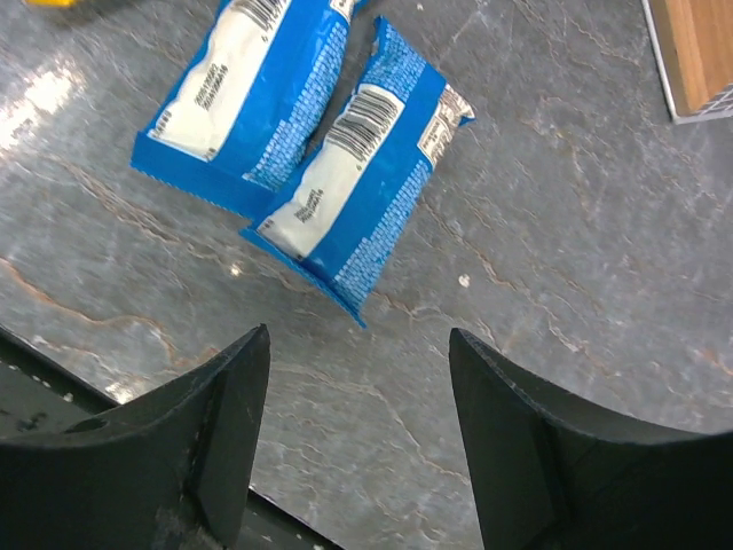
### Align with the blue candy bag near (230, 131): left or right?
left

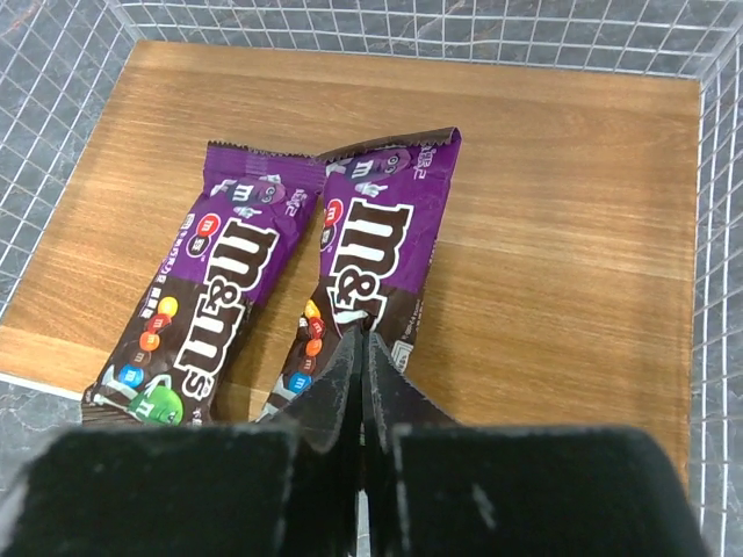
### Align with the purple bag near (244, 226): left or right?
left

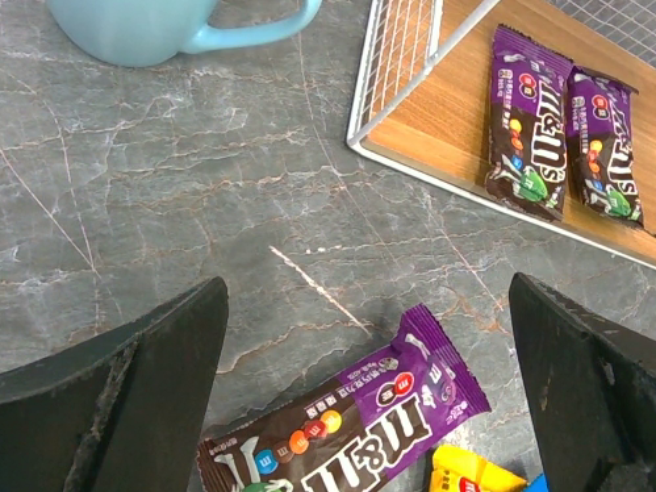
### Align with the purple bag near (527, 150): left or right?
right

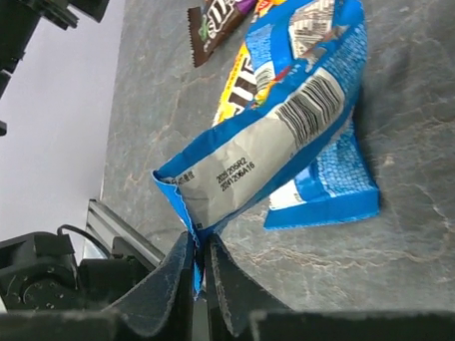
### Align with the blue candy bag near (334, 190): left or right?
right

